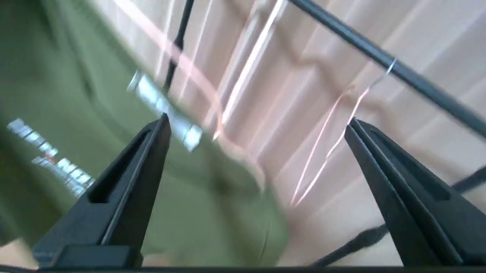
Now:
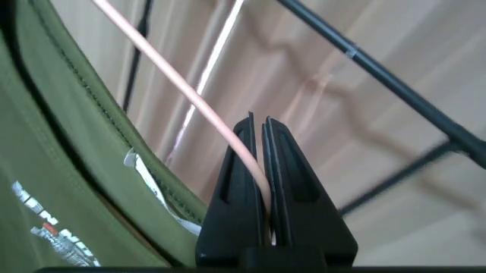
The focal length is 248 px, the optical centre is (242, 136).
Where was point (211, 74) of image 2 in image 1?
[242, 88]
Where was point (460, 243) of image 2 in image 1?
out of view
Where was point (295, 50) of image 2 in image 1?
[328, 65]
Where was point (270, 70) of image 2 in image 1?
[302, 85]
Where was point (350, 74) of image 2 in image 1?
[385, 88]
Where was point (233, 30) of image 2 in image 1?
[265, 46]
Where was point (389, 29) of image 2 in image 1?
[427, 42]
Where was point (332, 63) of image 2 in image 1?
[367, 77]
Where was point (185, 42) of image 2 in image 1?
[218, 57]
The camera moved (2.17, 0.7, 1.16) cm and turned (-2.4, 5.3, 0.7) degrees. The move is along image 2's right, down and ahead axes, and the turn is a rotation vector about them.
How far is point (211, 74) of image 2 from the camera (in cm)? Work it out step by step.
In image 1: (242, 88)
Lens distortion: small
Without the rotation = (242, 88) rotated by (2.4, -5.3, -0.7) degrees = (218, 77)
Shift in x = 218 − 211 = 7 px, too small to triangulate
Estimated depth ≈ 79.4 cm
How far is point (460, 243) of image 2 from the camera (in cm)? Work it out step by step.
In image 1: out of view, so can't triangulate
Estimated depth ≈ 64.2 cm
